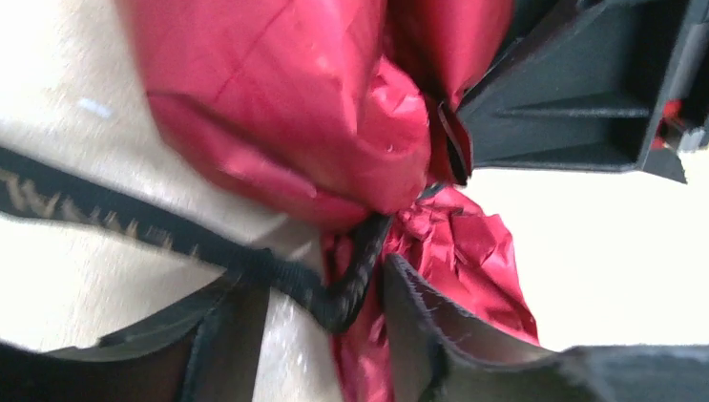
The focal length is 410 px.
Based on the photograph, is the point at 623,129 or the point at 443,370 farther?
the point at 623,129

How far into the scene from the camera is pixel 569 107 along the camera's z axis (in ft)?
0.50

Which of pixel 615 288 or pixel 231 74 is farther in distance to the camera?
pixel 615 288

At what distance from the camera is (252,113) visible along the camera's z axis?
0.10 metres

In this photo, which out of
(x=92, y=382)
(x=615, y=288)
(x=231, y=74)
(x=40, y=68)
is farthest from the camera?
(x=615, y=288)

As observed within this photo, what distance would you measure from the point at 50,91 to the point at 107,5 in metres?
0.03

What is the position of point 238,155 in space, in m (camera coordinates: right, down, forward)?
(-0.032, -0.013, 0.114)

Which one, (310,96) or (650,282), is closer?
(310,96)

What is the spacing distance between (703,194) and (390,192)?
416mm

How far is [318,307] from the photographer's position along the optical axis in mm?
137

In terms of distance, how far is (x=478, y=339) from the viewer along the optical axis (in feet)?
0.24

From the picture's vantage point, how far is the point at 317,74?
0.308ft

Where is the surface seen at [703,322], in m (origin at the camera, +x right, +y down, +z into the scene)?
(0.340, 0.118, 0.406)

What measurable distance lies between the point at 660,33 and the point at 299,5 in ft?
0.39

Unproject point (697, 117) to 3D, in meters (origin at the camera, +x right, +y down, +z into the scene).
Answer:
(0.118, -0.029, 0.142)

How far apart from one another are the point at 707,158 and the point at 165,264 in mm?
489

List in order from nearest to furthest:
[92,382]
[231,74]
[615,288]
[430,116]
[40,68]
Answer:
[92,382] → [231,74] → [40,68] → [430,116] → [615,288]

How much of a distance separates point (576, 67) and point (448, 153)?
53 millimetres

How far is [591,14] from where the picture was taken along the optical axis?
12.8 cm

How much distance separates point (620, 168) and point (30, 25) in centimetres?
20.7

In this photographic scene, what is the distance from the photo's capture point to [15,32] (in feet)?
0.38

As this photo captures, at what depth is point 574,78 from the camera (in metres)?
0.15

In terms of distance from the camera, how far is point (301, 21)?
88mm
